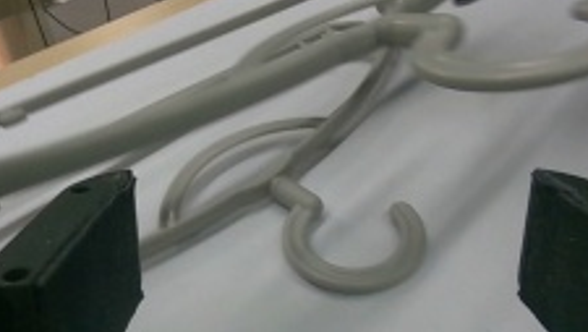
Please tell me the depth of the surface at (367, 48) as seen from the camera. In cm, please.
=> 21.7 centimetres
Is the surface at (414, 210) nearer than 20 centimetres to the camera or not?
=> no
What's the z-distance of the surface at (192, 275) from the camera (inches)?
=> 10.2 inches
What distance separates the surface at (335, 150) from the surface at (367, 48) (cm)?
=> 11.5 centimetres
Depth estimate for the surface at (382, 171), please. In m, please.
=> 0.306 metres
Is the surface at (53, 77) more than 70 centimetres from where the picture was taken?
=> no
